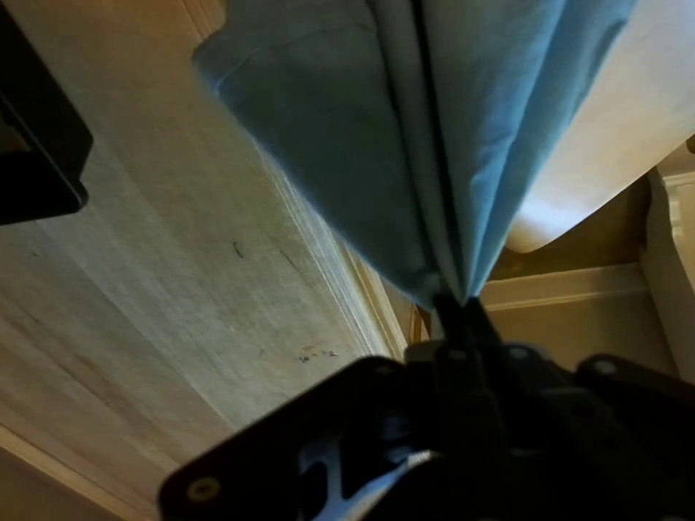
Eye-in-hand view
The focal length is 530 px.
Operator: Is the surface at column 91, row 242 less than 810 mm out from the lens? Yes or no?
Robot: Yes
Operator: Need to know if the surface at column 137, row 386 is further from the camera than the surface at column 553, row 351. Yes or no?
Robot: No
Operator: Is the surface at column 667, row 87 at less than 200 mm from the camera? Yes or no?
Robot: No
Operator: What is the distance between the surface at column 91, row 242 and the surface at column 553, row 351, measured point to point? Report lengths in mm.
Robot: Approximately 1139 mm
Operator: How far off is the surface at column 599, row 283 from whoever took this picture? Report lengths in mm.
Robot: Approximately 1325 mm
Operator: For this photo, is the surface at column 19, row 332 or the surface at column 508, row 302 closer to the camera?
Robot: The surface at column 19, row 332
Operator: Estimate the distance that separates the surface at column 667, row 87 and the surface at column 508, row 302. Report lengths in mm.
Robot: Approximately 851 mm
